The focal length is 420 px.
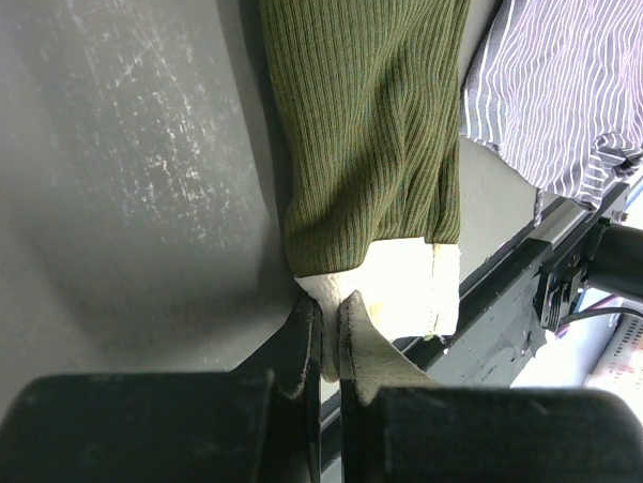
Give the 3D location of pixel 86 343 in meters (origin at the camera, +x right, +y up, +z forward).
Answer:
(-0.057, -0.025, 0.102)

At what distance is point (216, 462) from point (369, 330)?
0.075m

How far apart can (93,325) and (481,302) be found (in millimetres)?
242

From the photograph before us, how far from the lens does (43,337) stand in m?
0.094

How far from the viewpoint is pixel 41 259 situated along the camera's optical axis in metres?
0.089

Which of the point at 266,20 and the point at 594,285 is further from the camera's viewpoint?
the point at 594,285

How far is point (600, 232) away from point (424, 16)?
321mm

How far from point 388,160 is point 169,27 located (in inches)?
2.66

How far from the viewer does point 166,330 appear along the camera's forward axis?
11.6 cm

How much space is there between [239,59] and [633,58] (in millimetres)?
316

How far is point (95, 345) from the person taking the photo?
0.103 m

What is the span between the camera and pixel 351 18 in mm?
102

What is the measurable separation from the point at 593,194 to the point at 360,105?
24.9cm

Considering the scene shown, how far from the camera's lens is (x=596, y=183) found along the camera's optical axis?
288mm

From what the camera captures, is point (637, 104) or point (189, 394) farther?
point (637, 104)

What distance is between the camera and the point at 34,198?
0.085m

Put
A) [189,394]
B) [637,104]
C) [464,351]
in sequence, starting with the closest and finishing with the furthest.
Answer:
[189,394]
[464,351]
[637,104]

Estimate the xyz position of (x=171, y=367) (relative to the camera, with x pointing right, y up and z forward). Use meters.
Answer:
(-0.043, -0.037, 0.121)

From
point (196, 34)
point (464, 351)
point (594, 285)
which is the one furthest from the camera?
point (594, 285)

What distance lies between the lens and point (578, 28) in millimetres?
235

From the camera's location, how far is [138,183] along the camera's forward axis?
0.324 feet

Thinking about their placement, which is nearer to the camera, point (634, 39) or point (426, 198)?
point (426, 198)

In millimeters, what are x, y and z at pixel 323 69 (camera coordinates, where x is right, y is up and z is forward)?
(1, 43, 104)
